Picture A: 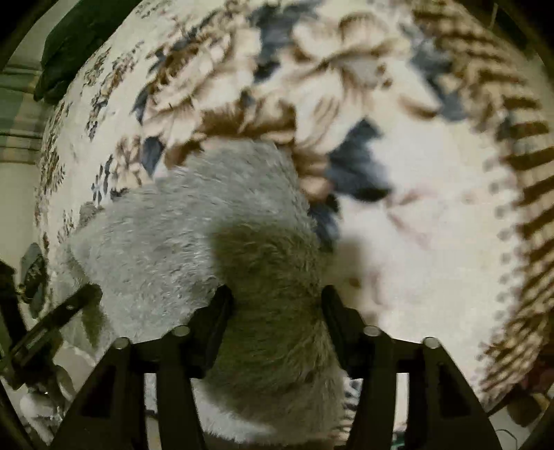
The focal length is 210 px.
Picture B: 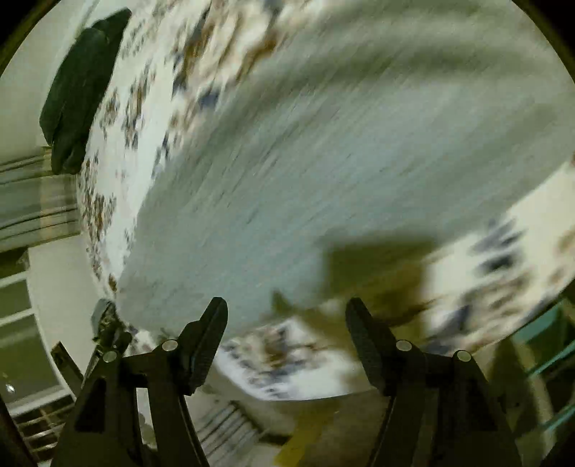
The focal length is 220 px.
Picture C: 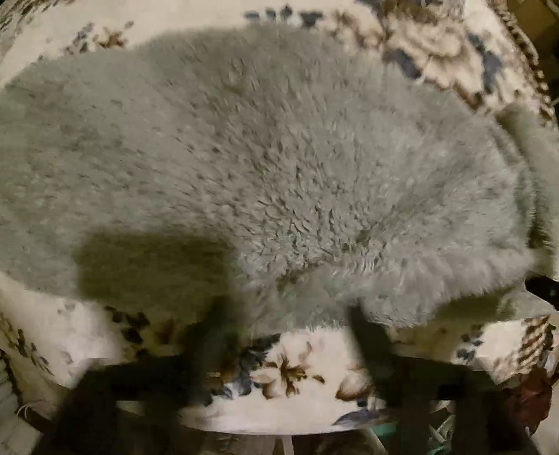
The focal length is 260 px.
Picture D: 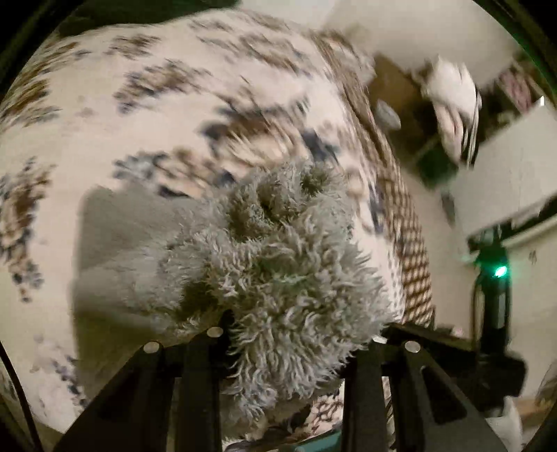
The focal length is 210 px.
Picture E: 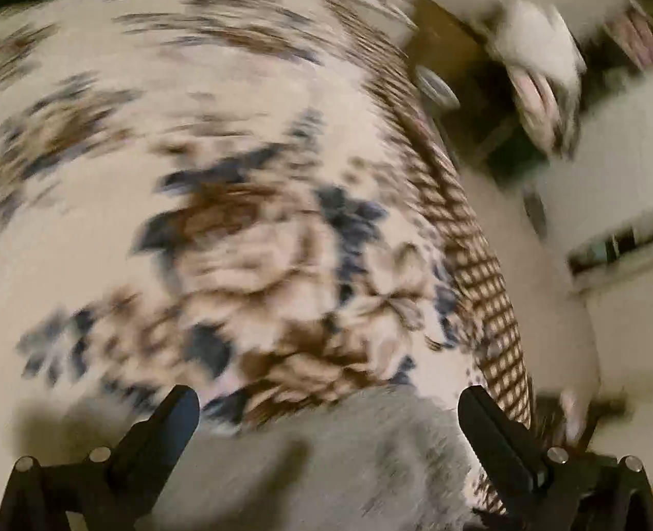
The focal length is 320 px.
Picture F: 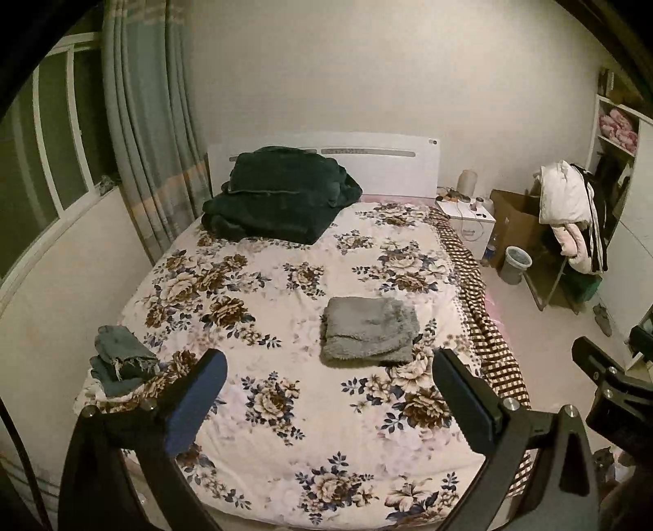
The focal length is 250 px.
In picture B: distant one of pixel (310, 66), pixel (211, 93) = pixel (211, 93)
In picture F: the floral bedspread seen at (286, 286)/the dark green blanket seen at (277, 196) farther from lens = dark green blanket
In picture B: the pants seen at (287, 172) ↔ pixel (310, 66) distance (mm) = 90
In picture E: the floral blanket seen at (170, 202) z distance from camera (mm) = 270
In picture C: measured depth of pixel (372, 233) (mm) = 159
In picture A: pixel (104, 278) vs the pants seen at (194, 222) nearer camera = pants seen at (194, 222)
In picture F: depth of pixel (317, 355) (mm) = 795
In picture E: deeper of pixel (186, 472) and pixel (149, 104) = pixel (149, 104)
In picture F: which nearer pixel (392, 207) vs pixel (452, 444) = pixel (452, 444)
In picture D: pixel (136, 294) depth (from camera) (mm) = 139
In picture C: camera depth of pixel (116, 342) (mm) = 166
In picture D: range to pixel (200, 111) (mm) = 319
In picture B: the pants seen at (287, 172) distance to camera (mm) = 160
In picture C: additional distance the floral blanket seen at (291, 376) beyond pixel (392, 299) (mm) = 32
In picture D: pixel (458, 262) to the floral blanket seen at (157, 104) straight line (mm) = 2507
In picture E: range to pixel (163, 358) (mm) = 216
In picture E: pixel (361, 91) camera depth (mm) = 488
